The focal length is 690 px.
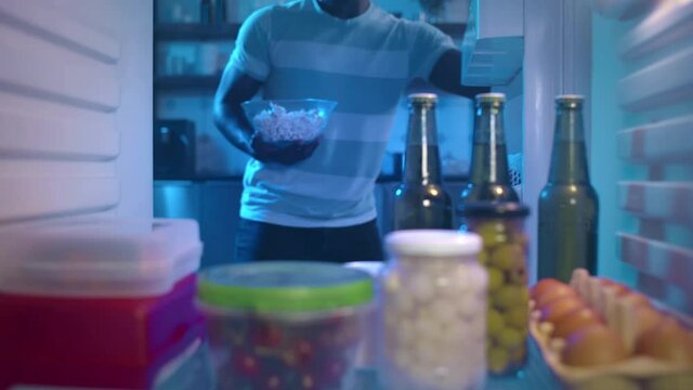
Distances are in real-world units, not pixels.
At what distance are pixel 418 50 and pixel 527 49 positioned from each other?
58 centimetres

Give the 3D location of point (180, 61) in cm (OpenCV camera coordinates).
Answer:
(-80, -64, 331)

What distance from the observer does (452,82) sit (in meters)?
1.45

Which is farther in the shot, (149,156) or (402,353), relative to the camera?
(149,156)

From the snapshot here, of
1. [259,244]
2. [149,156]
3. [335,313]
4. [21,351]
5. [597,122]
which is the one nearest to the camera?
[335,313]

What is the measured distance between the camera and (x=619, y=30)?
90 centimetres

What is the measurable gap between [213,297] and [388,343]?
0.46ft

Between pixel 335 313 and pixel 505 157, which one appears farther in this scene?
pixel 505 157

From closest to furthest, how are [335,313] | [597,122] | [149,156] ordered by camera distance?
[335,313], [597,122], [149,156]

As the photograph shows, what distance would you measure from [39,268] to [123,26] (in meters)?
0.53

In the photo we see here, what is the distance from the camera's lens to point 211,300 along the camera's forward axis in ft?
1.65

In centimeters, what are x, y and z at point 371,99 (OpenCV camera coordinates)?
(6, -21, 154)

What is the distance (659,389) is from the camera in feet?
1.63

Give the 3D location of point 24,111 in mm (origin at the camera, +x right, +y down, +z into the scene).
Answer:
(-357, -93, 764)

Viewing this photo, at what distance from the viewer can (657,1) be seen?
2.53 ft

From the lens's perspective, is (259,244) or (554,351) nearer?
(554,351)

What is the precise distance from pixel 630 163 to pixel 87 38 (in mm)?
719

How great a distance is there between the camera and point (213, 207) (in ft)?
9.77

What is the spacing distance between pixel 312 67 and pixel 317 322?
43.0 inches

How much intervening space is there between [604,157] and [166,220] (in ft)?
1.91

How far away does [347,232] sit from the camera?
4.93 feet

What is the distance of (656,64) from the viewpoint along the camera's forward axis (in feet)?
2.51

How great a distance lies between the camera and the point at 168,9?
10.9ft
